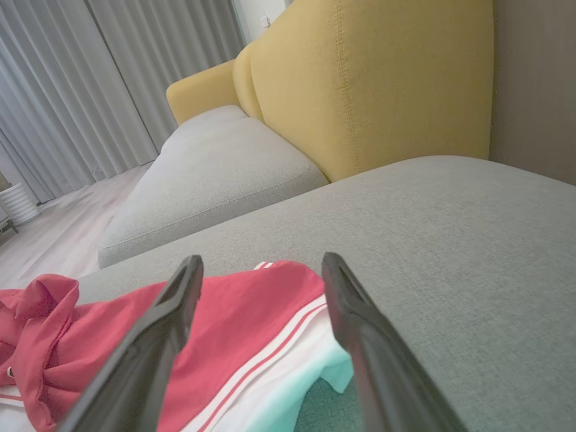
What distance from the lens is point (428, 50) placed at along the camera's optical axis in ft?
1.733

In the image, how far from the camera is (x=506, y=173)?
0.363 m

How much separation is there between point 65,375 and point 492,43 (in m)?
0.751

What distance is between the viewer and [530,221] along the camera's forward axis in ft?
0.877

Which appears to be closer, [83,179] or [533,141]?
[533,141]

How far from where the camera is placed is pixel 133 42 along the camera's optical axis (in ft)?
10.192

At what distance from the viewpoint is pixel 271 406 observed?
13.8 centimetres

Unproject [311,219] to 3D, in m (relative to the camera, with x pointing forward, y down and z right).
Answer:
(0.366, 0.004, 0.028)

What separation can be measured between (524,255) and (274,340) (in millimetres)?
197

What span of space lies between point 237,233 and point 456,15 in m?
0.501

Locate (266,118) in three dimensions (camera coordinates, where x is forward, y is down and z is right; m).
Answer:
(1.386, -0.444, -0.103)

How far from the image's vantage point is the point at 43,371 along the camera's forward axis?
0.176 m

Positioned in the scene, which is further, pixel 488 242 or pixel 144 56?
pixel 144 56

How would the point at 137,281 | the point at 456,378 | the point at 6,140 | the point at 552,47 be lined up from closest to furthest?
the point at 456,378, the point at 137,281, the point at 552,47, the point at 6,140

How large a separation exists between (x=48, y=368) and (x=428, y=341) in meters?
0.259

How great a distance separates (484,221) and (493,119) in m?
0.457

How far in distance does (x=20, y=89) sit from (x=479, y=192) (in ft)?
13.986

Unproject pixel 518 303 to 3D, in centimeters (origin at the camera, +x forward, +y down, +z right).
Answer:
(19.7, 5.7, 14.8)

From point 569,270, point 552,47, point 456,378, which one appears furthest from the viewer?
point 552,47

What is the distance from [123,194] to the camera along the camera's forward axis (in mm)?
2476

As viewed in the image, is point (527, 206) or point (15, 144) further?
point (15, 144)

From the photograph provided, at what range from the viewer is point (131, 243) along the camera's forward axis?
0.624 m

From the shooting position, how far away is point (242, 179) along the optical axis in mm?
685
